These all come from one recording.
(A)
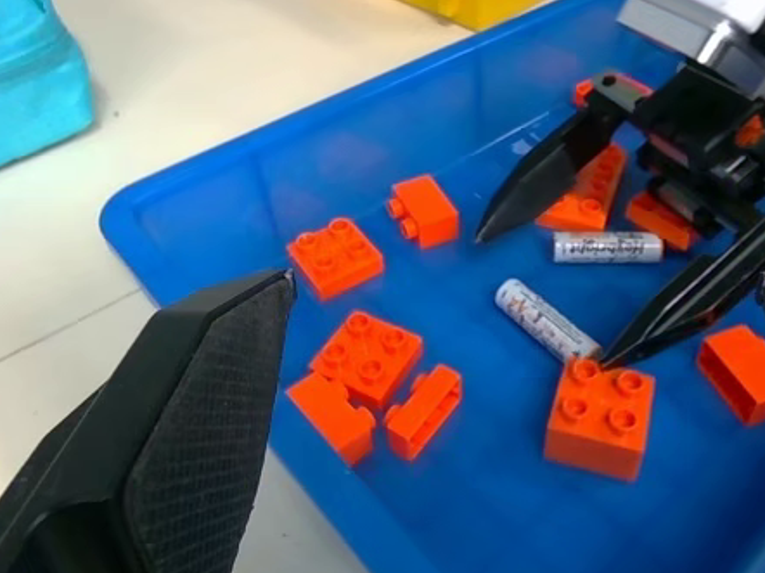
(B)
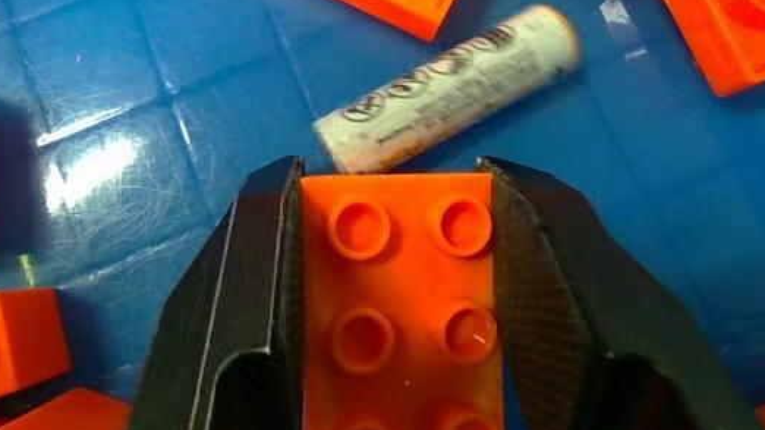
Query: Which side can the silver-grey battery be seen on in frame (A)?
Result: Right
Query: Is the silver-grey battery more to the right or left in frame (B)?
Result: Right
